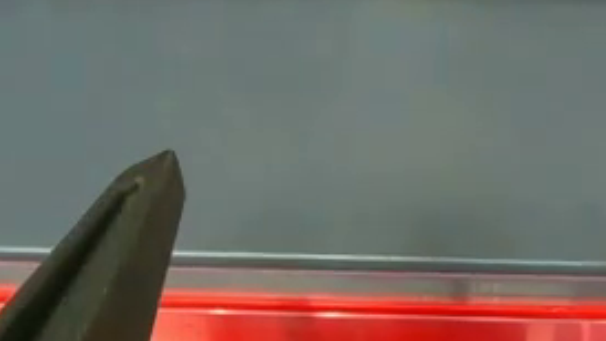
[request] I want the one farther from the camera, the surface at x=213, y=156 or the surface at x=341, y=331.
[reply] The surface at x=213, y=156.
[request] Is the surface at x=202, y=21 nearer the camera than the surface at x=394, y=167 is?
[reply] No.
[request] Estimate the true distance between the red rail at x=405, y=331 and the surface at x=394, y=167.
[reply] 1.7 in.
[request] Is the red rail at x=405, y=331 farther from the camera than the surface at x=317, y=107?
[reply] No.
